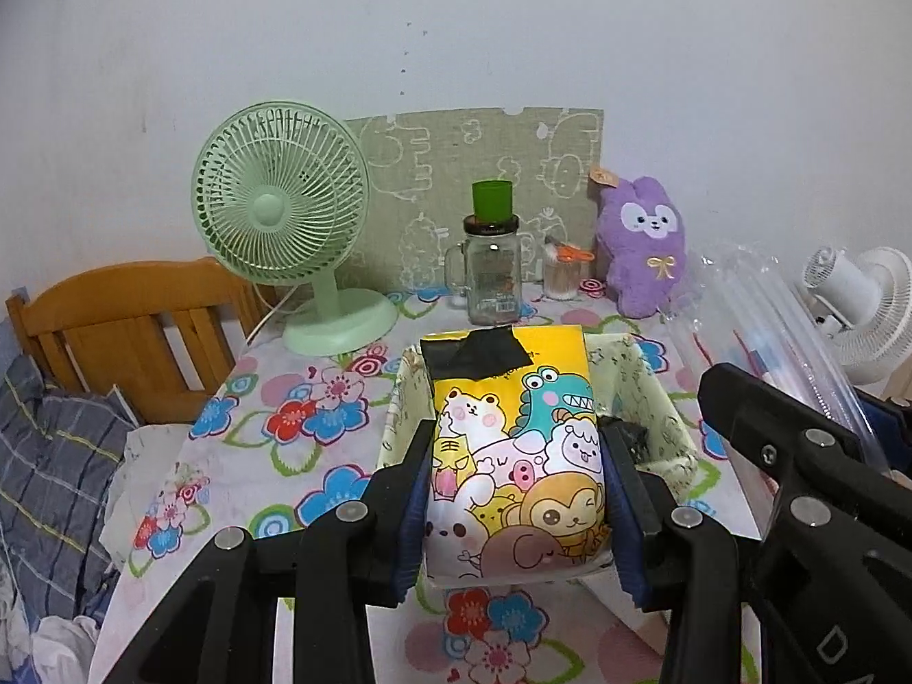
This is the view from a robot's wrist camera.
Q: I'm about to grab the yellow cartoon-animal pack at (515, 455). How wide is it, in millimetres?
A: It measures about 41 millimetres.
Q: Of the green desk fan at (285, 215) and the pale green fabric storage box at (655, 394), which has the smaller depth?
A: The pale green fabric storage box is closer to the camera.
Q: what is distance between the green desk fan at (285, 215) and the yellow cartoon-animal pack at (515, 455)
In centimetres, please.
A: The distance is about 39.5 centimetres.
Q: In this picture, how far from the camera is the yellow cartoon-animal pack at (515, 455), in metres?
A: 0.098 metres, roughly.
